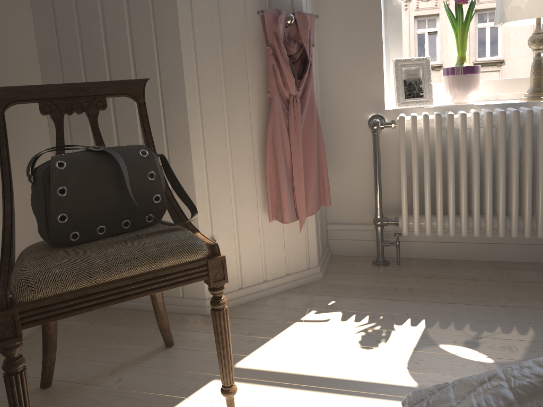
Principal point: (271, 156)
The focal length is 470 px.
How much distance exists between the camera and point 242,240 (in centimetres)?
183

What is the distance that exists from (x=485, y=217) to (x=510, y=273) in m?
0.26

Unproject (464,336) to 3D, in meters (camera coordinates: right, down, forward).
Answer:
(0.62, 0.58, 1.50)

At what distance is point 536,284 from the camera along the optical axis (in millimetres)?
1826

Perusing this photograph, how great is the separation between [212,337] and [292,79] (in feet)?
3.19

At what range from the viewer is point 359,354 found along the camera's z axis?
145 cm

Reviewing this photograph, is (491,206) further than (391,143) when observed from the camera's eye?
No

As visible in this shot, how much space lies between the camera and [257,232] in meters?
1.86

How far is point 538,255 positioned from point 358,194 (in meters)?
0.80

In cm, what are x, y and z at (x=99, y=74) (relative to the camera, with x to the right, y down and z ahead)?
(-64, -31, 174)

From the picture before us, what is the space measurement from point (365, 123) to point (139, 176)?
1219mm

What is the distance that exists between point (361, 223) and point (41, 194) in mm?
1494

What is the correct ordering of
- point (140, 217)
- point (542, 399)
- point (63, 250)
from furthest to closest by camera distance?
point (140, 217)
point (63, 250)
point (542, 399)

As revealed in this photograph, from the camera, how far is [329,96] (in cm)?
217

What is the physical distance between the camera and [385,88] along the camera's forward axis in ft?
7.12

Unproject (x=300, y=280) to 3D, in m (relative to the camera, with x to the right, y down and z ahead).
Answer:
(0.12, 0.52, 1.96)

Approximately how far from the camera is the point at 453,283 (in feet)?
6.17

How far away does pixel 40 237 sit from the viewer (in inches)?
70.5

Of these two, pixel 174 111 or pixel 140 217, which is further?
pixel 174 111

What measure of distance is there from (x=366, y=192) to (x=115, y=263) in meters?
1.38

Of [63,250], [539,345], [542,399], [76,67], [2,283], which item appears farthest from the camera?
[76,67]

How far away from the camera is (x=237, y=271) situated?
1.83 metres

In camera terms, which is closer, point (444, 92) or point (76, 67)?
point (76, 67)
